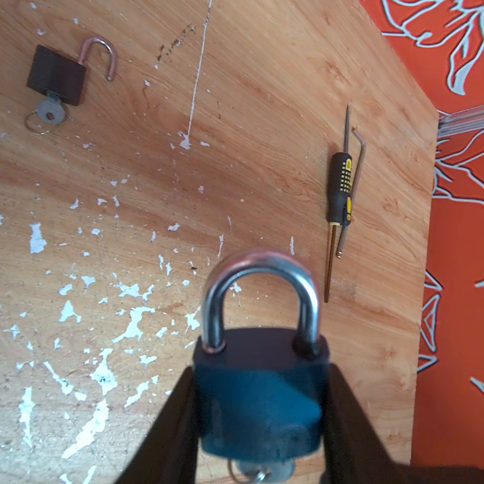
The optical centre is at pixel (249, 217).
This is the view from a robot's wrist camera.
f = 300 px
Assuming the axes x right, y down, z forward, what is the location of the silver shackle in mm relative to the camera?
(-1, 12, 75)
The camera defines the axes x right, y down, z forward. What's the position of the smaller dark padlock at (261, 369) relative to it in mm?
(1, 38, 77)
